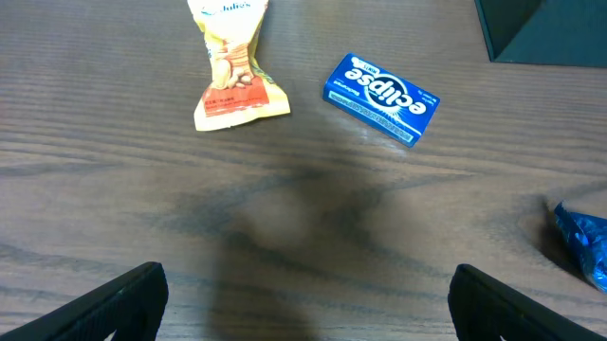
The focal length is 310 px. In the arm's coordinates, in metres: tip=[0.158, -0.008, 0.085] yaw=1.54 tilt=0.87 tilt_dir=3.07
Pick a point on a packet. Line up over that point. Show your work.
Packet: pixel (232, 66)
Where the gripper would land: (296, 291)
Gap right in the picture ≈ -0.047 m
Gap up in the picture ≈ 0.142 m
Picture right, in the arm's axes = (cos(yaw), sin(yaw)) = (cos(1.54), sin(1.54)) = (0.031, 1.000)
Picture up, in the arm's axes = (-sin(yaw), cos(yaw)) = (-1.000, 0.031)
Move = gap right · picture right + gap up · picture up = -0.047 · (0.031, 1.000) + 0.142 · (-1.000, 0.031) = (-0.143, -0.043) m
New position = tip + move = (0.158, -0.008) + (-0.143, -0.043) = (0.015, -0.051) m
Length of the move = √((-0.143)² + (-0.043)²) = 0.149 m
Lined up before the move (within 0.02 m)? 0.149 ≥ 0.02, so no
